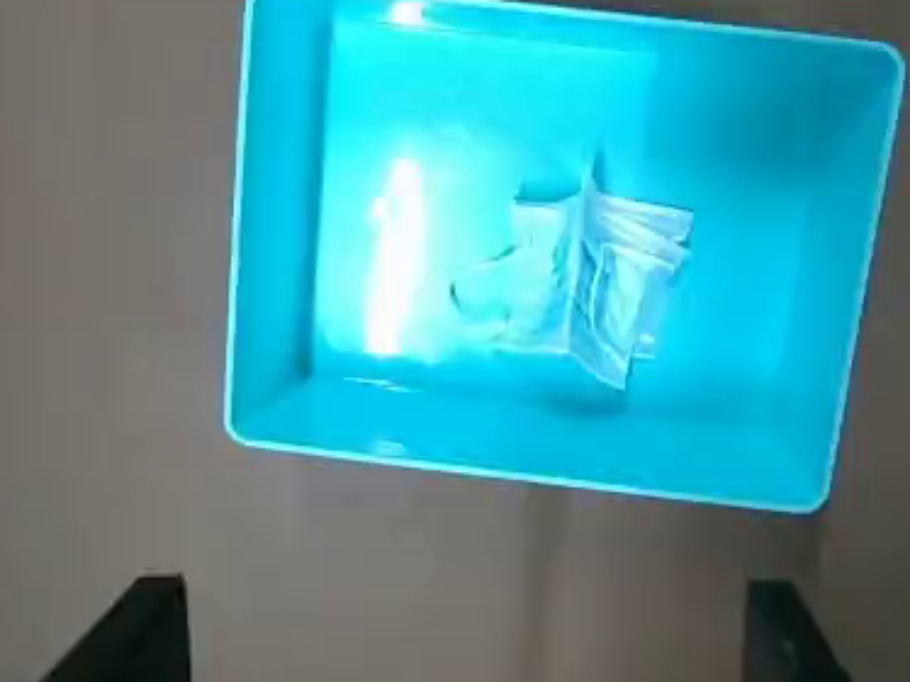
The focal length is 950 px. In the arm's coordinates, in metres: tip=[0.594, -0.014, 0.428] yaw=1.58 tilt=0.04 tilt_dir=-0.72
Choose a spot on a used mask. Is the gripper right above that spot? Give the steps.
Used mask: pixel (580, 288)
Where the gripper would land: (541, 259)
Gap right in the image ≈ 0.023 m
Gap up in the image ≈ -0.017 m
Image right, in the arm's axes = (cos(yaw), sin(yaw)) = (cos(1.58), sin(1.58)) = (-0.009, 1.000)
Image up, in the arm's axes = (-sin(yaw), cos(yaw)) = (-1.000, -0.009)
Move = gap right · image right + gap up · image up = 0.023 · (-0.009, 1.000) + (-0.017) · (-1.000, -0.009) = (0.017, 0.023) m
Target = tip + move = (0.594, -0.014) + (0.017, 0.023) = (0.611, 0.009) m
Distance to move = √(0.017² + 0.023²) = 0.029 m
Lined up (within 0.02 m)? 0.029 ≥ 0.02, so no
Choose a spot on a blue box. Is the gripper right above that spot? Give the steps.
Blue box: pixel (519, 449)
Where the gripper would land: (541, 259)
Gap right in the image ≈ -0.012 m
Gap up in the image ≈ -0.099 m
Image right, in the arm's axes = (cos(yaw), sin(yaw)) = (cos(1.58), sin(1.58)) = (-0.009, 1.000)
Image up, in the arm's axes = (-sin(yaw), cos(yaw)) = (-1.000, -0.009)
Move = gap right · image right + gap up · image up = -0.012 · (-0.009, 1.000) + (-0.099) · (-1.000, -0.009) = (0.099, -0.011) m
Target = tip + move = (0.594, -0.014) + (0.099, -0.011) = (0.693, -0.025) m
Distance to move = √(0.099² + (-0.011)²) = 0.100 m
Lined up (within 0.02 m)? 0.100 ≥ 0.02, so no
